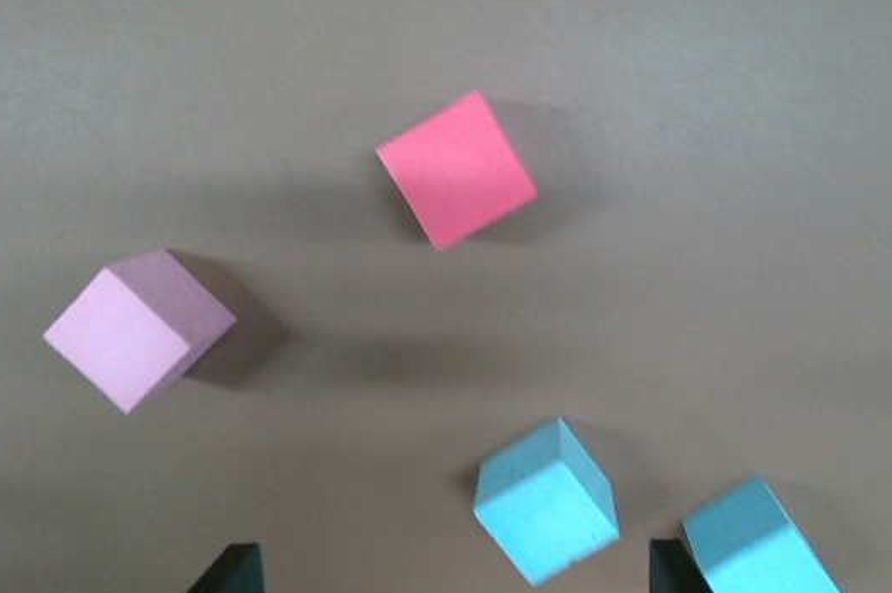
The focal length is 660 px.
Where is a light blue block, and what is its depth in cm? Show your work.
Position in the image: (546, 498)
Edge pixels: (509, 446), (581, 560)
Size in the image = sqrt((581 - 509)^2 + (560 - 446)^2) = 135 px
Physical size ≈ 7.9 cm
Distance = focal length * physical size / size in the image = 660 * 7.9 / 135 = 38.6 cm
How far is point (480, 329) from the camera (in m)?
0.41
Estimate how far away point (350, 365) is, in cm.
41.6
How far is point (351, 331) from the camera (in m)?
0.41
